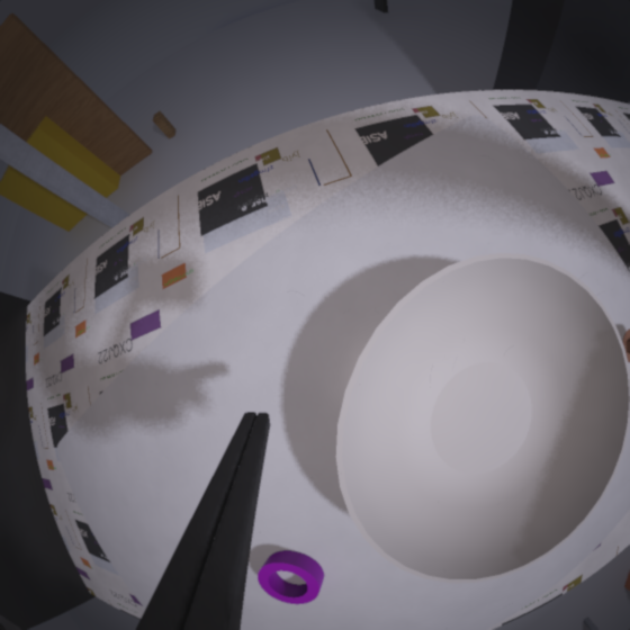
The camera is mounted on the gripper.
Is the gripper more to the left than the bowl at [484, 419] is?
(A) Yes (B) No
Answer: A
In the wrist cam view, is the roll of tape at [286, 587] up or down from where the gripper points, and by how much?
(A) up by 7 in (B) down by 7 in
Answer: B
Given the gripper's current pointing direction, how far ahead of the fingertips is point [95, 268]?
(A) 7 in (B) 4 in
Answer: A
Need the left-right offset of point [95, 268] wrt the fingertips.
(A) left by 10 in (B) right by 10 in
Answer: A
